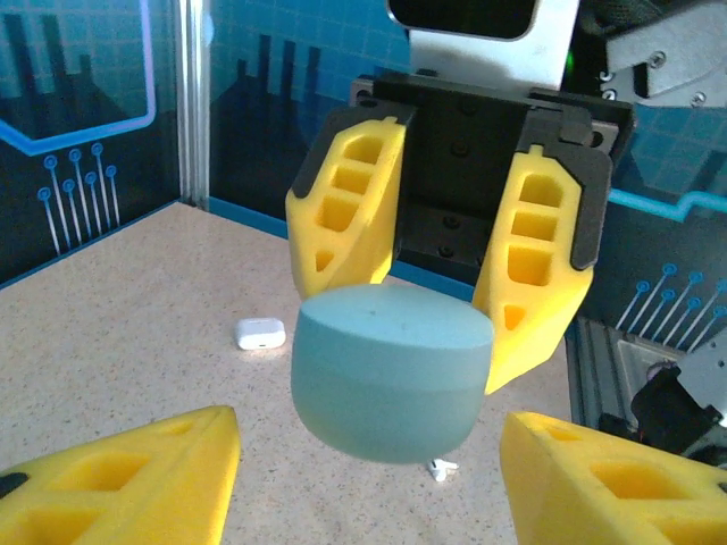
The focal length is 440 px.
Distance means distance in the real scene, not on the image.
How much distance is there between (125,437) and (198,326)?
1.663ft

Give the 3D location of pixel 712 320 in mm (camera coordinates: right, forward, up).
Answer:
(517, 647, -72)

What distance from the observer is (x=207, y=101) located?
0.764 m

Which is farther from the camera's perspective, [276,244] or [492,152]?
[276,244]

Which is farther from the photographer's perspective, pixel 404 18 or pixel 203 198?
pixel 203 198

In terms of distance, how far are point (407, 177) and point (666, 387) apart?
374 mm

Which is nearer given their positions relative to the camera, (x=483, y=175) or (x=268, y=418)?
(x=483, y=175)

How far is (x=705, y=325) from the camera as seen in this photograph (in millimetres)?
654

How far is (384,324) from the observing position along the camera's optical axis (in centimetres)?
7.6

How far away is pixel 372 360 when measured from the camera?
7.0cm

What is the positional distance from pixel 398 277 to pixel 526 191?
24.53 inches

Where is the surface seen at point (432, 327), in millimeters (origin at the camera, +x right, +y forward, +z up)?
(12, 78, -10)

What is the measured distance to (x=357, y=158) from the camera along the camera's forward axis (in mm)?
133

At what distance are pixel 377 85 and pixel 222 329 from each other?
462 millimetres

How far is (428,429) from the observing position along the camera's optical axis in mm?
74

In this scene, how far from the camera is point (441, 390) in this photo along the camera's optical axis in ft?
0.237

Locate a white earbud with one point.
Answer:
(442, 466)

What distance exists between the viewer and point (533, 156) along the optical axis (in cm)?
12.2

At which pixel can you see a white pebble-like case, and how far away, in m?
(259, 332), 0.530 m
